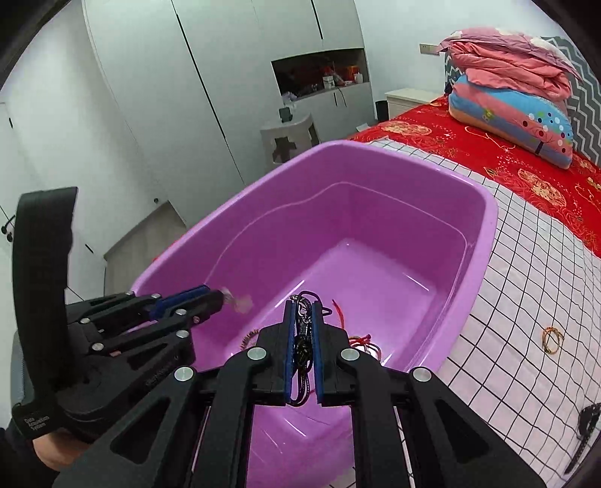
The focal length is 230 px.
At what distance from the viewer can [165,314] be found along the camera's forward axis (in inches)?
5.18

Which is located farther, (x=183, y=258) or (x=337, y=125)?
(x=337, y=125)

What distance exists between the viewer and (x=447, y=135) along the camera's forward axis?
0.664 meters

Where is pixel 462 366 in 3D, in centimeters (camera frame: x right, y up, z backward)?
(22.4, -15.4, -23.7)

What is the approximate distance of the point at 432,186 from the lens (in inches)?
9.27

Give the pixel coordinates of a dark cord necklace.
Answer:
(302, 338)

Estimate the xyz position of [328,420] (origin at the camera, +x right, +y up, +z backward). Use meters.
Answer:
(0.033, -0.211, -0.239)

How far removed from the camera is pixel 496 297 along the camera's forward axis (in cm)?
27.7

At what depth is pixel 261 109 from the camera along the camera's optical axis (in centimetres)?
136.0

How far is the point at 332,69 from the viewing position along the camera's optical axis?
163.3cm

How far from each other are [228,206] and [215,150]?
1369mm

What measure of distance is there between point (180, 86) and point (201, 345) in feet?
4.720

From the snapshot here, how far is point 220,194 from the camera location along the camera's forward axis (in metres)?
1.565

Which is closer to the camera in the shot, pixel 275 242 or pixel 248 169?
pixel 275 242

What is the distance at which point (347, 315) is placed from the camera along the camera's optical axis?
33.1 centimetres

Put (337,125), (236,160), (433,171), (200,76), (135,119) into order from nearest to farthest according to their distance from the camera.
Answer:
(433,171) < (135,119) < (200,76) < (236,160) < (337,125)

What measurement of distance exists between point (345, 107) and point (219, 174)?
4.160ft

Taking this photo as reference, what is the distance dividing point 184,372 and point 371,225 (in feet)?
1.125
